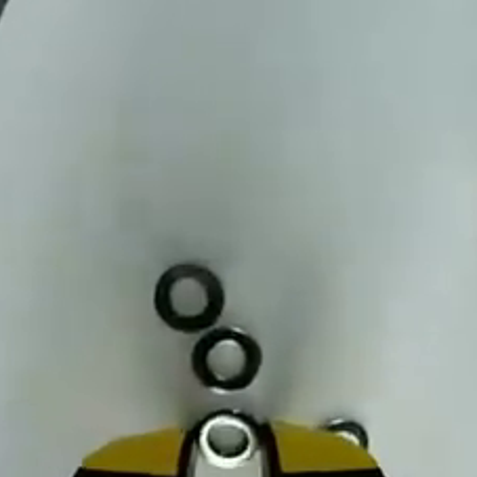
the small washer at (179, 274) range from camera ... 4.8 in.
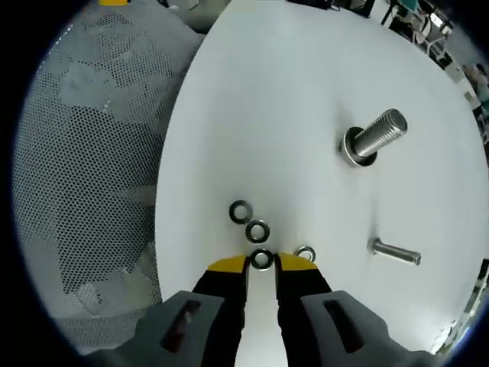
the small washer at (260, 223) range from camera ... 5.0 in.
